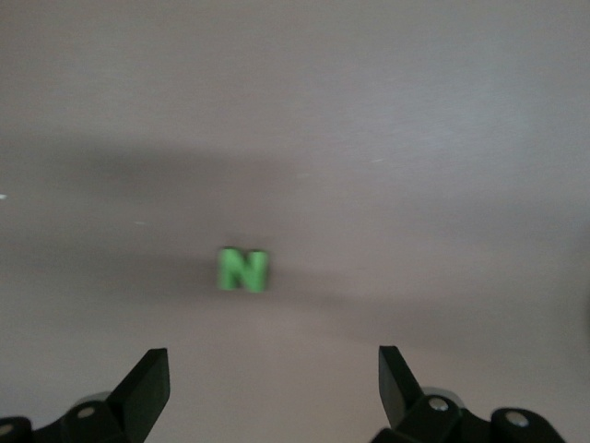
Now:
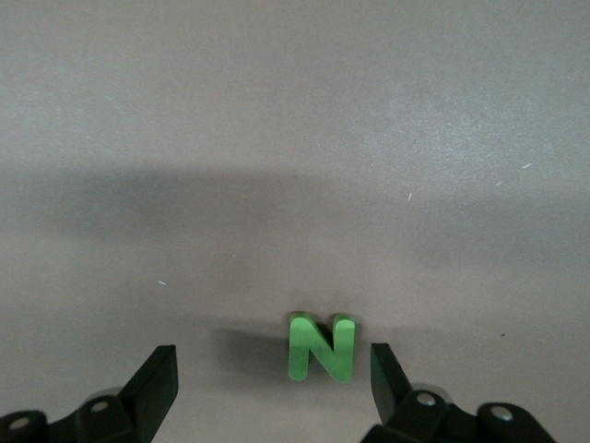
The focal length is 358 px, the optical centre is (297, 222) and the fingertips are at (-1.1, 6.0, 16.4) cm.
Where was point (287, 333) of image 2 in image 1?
[220, 261]
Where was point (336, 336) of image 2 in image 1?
[253, 263]
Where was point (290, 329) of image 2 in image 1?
[221, 257]
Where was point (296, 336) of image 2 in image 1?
[225, 261]
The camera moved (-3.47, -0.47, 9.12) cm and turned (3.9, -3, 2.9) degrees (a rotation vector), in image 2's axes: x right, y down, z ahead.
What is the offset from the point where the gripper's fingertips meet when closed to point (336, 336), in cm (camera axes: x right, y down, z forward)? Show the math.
In image 1: (253, 263)
Lens distortion: small
Without the rotation = (253, 263) rotated by (-3.9, 3, -2.9) degrees = (274, 289)
Disparity in x = 274 - 336 = -62 px
Pixels from centre = 274 - 297 = -23 px
Depth = (focal length * move right - pixels from centre * move ahead) / disparity = (358 * (-3.47) - (-23) * 9.12) / (-62) = (-1242.26 - (-209.76)) / (-62) = -1032.5 / (-62) = 16.7 cm
Right of the camera = (x - centre x) * depth / focal length = (336 - 297) * 16.7 / 358 = 1.8 cm
Down from the camera = (y - centre y) * depth / focal length = (336 - 222) * 16.7 / 358 = 5.3 cm
From the fingertips = (right, down, depth) - fingertips = (1.8, 5.3, 16.7) - (-1.1, 6.0, 16.4) = (2.9, -0.7, 0.3) cm
Between the fingers? maybe
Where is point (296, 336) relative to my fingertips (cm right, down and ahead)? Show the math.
In image 1: (225, 261)
Lens distortion: small
Without the rotation = (225, 261) rotated by (-3.9, 3, -2.9) degrees = (246, 289)
Disparity in x = 246 - 296 = -50 px
Pixels from centre = 246 - 297 = -51 px
Depth = (focal length * move right - pixels from centre * move ahead) / disparity = (358 * (-3.47) - (-51) * 9.12) / (-50) = (-1242.26 - (-465.12)) / (-50) = -777.14 / (-50) = 15.5 cm
Right of the camera = (x - centre x) * depth / focal length = (296 - 297) * 15.5 / 358 = 0.0 cm
Down from the camera = (y - centre y) * depth / focal length = (336 - 222) * 15.5 / 358 = 4.9 cm
From the fingertips = (right, down, depth) - fingertips = (0.0, 4.9, 15.5) - (-1.1, 6.0, 16.4) = (1.1, -1.1, -0.9) cm
Between the fingers? maybe
